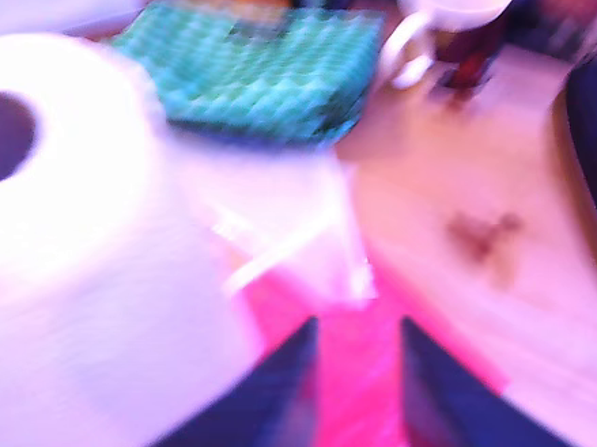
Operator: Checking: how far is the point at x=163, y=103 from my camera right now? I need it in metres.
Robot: ~0.473 metres
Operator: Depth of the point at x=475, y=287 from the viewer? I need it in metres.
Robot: ~0.392 metres
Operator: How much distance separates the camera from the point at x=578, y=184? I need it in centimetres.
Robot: ~42.9 centimetres
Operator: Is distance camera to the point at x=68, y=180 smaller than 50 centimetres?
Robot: yes
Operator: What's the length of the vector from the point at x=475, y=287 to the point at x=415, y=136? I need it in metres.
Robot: ~0.140 metres
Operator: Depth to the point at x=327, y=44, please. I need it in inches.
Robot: ~19.7 inches
